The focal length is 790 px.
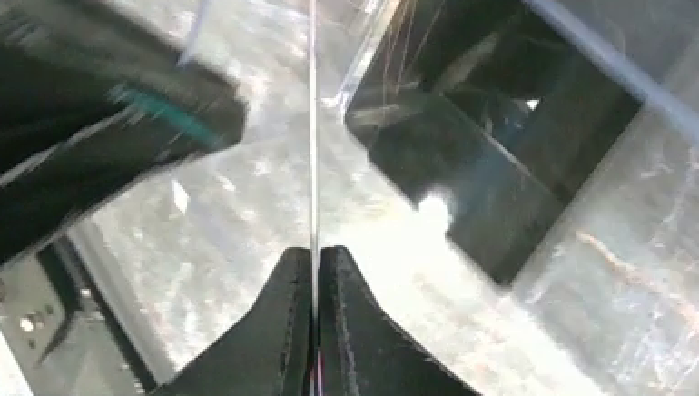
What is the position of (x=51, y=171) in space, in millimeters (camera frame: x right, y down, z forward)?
(-61, -5, 158)

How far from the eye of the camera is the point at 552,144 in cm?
18.7

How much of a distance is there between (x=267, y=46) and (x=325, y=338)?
0.162m

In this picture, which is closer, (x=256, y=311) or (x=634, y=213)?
(x=256, y=311)

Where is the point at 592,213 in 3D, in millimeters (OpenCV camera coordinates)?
(56, 3, 184)

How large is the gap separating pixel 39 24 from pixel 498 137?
11.3 cm

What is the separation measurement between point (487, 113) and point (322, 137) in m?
0.060

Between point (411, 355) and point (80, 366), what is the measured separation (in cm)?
33.9

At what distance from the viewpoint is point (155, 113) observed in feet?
0.542

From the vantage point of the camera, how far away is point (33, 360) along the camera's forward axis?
0.424 meters

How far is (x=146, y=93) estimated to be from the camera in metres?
0.158

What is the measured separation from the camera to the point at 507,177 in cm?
19.7

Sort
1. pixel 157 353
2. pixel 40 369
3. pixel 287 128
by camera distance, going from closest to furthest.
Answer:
pixel 287 128, pixel 157 353, pixel 40 369

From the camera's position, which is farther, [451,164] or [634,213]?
[451,164]

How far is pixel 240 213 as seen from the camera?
278mm

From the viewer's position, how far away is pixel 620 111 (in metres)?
0.173

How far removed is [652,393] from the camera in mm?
186

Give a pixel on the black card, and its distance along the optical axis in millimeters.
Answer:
(503, 124), 194 millimeters
